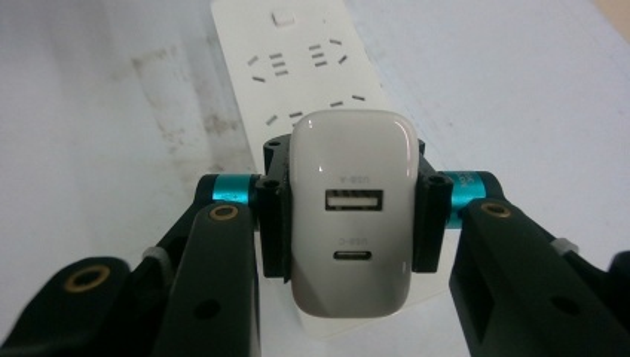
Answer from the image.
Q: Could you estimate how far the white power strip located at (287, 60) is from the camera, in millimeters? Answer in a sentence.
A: In this image, the depth of the white power strip located at (287, 60) is roughly 195 mm.
